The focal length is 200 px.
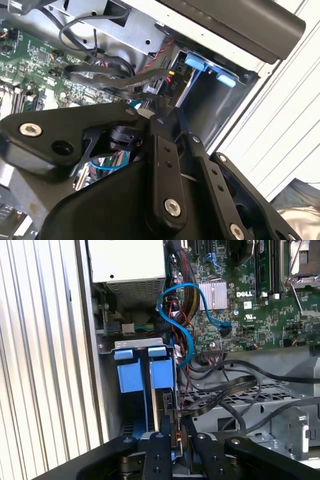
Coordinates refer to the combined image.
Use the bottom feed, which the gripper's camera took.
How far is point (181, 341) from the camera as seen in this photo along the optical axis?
10.06 inches

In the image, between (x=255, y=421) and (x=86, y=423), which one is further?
(x=86, y=423)

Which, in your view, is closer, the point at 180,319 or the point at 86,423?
the point at 180,319

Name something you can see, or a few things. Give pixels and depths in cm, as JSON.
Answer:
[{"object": "green motherboard", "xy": [260, 315], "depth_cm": 32.5}]

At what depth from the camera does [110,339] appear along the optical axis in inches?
7.73

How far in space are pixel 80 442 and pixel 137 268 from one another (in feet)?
1.012

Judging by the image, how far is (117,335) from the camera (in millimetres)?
208

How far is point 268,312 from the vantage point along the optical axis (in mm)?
326

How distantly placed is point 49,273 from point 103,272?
0.693 feet

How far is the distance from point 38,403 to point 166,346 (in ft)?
0.892

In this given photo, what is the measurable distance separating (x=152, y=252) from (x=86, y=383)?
0.807 ft

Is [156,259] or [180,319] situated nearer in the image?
[156,259]

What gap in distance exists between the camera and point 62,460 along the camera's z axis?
34.5 centimetres

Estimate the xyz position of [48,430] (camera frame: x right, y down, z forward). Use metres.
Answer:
(-0.193, 0.117, 0.339)

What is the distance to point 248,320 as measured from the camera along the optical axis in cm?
32.4

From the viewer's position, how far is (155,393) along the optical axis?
0.193 meters

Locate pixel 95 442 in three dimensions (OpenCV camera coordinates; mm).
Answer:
(-113, 140, 347)

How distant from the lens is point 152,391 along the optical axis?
193 millimetres
